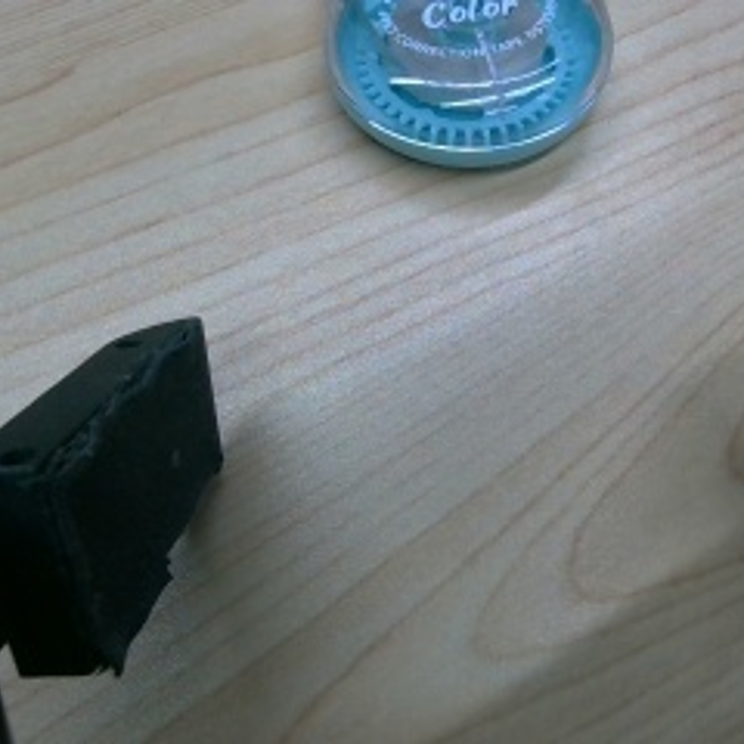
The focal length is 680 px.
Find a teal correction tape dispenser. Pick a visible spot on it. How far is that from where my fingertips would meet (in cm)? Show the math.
Where the fingertips would meet: pixel (510, 384), depth ≈ 11.2 cm
Teal correction tape dispenser: pixel (469, 75), depth ≈ 11.4 cm
Ahead = object depth - fingertip depth = 11.4 - 11.2 = 0.2 cm
Right of the fingertips ≈ -0.7 cm
Down from the fingertips ≈ -5.2 cm
Distance = √(ahead² + right² + down²) = √(0.2² + (-0.7)² + (-5.2)²) = 5.3 cm
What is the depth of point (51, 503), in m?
0.060
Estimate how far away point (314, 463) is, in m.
0.101
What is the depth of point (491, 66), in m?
0.114
